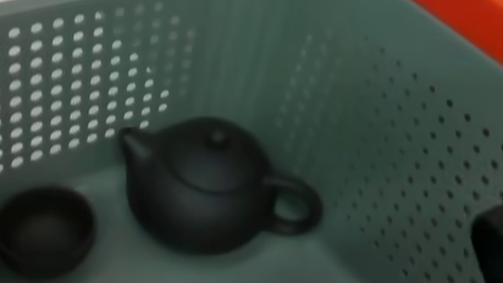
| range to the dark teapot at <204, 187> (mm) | 371 |
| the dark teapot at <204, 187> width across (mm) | 82 |
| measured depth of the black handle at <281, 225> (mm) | 409 |
